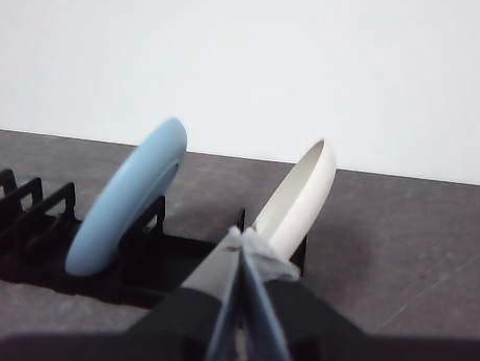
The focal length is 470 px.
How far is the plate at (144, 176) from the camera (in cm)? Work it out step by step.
Actual span ≈ 18.5 cm
Edge pixels: (70, 274), (183, 125)
Apparent span = √((183 - 70)² + (274 - 125)²) = 187 px
Distance = focal length · actual span / apparent span = 470 · 18.5 / 187 = 46.5 cm
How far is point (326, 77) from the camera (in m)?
0.79
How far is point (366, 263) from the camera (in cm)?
57.6
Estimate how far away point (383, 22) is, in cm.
74.1
